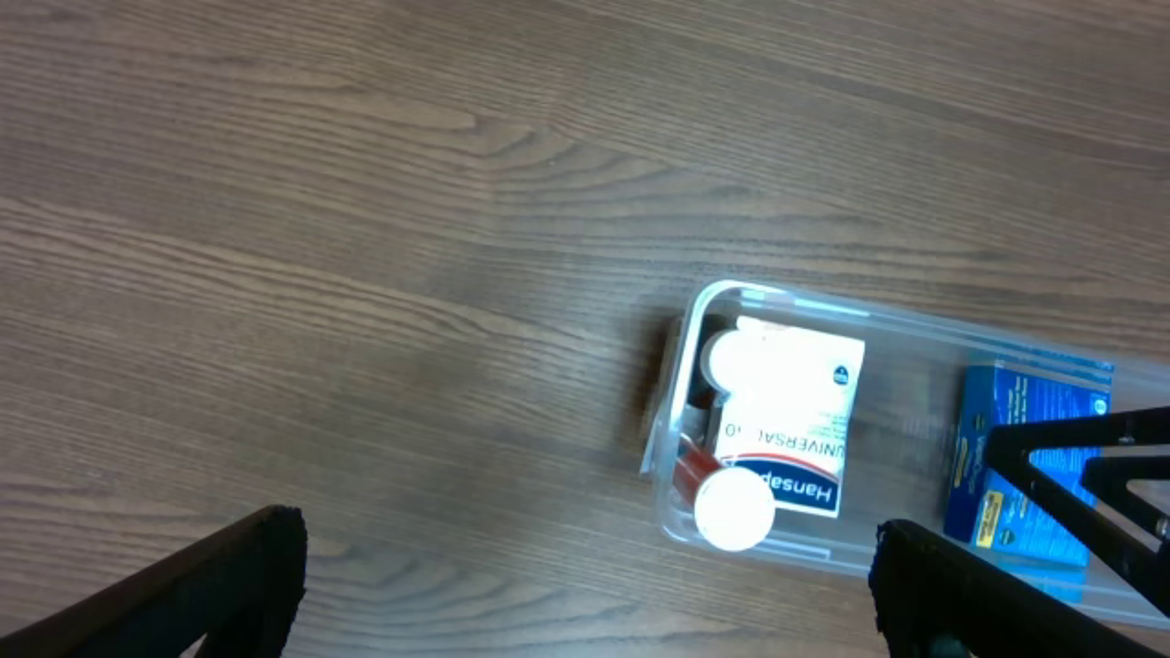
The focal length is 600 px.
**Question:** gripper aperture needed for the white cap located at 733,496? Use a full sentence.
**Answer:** The true width of the white cap located at 733,496 is 33 millimeters.

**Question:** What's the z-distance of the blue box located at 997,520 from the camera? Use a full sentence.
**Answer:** Relative to the camera, the blue box located at 997,520 sits at a depth of 359 millimeters.

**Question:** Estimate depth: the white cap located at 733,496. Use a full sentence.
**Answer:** The range from the camera to the white cap located at 733,496 is 245 millimeters.

